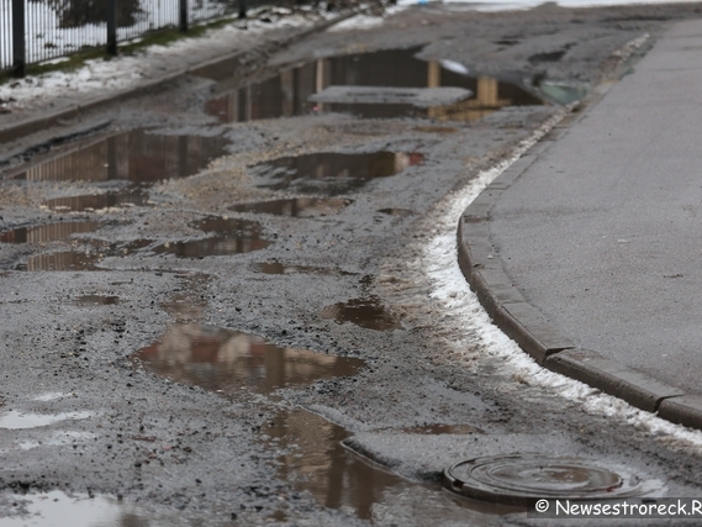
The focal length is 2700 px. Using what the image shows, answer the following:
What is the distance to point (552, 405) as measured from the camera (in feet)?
39.5

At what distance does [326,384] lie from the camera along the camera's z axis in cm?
1273

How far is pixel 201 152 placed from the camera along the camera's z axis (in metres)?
26.3

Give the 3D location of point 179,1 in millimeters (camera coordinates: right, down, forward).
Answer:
(-2981, -4547, 46955)

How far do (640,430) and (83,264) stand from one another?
22.7ft

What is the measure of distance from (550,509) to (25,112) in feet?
68.0

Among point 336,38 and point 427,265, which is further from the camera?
point 336,38

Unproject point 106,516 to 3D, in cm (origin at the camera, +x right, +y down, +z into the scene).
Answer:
(-86, 90, 956)

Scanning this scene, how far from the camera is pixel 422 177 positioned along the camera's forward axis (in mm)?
23910

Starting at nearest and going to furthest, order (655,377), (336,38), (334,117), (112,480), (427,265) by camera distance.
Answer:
(112,480) → (655,377) → (427,265) → (334,117) → (336,38)

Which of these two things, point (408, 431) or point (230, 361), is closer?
point (408, 431)

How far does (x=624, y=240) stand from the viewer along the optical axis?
676 inches

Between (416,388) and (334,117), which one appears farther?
(334,117)

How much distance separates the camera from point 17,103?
30841 mm

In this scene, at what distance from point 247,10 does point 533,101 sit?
23292mm

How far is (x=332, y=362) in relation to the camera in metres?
13.5

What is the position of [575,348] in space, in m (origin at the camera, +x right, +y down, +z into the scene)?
(1.08, 0.41, 12.97)

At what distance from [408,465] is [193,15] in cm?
4040

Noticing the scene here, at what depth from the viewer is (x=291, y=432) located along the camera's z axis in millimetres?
11405

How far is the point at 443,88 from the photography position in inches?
1404

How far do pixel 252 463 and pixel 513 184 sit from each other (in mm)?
11111

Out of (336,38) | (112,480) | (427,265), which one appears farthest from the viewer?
(336,38)

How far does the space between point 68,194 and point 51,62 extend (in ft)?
50.1
